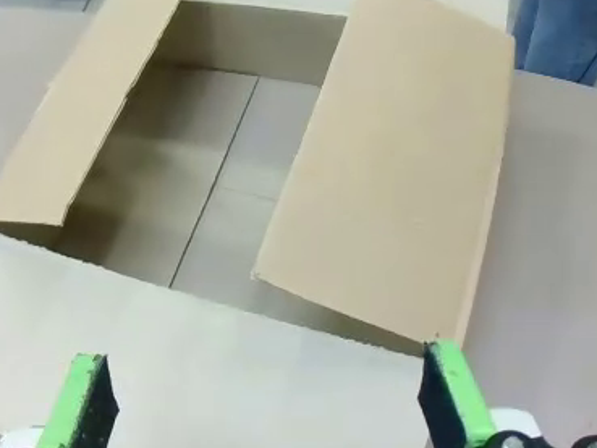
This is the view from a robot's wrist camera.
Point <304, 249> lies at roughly 31.7cm from the camera.
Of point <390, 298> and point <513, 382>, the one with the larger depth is point <513, 382>.
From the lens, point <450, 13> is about 39.3cm away.
